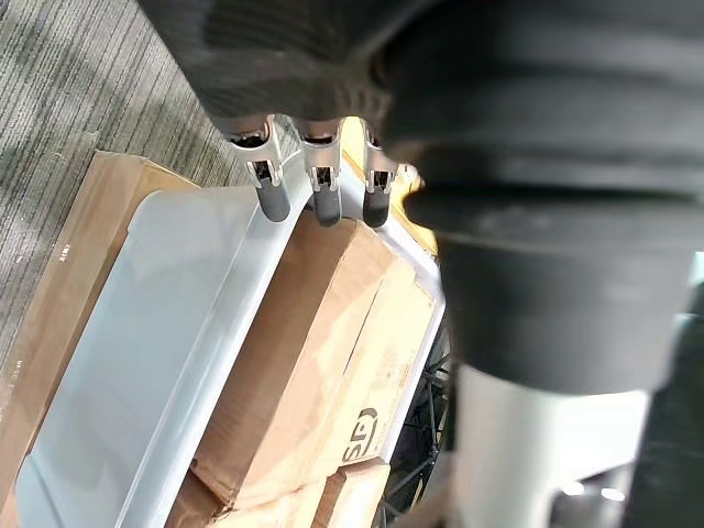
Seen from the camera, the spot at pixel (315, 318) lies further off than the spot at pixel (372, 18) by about 9.1 inches.
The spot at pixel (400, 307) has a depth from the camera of 16.9 inches.
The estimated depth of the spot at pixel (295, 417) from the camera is 11.7 inches.
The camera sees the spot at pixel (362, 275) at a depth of 12.7 inches.
